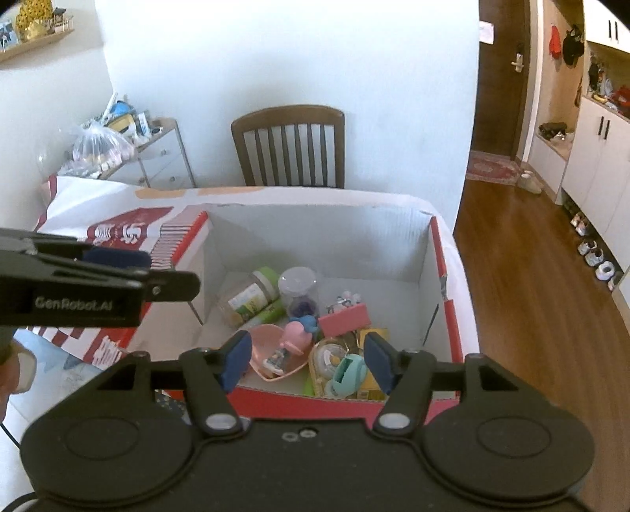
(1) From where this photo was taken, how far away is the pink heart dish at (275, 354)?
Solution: 27.9cm
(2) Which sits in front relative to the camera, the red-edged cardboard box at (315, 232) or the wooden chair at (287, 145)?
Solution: The red-edged cardboard box
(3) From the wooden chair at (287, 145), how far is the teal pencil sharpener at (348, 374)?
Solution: 108.1cm
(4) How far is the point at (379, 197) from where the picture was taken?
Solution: 51.4cm
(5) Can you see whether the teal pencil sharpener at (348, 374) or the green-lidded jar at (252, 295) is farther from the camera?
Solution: The green-lidded jar
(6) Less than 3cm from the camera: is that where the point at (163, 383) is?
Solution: No
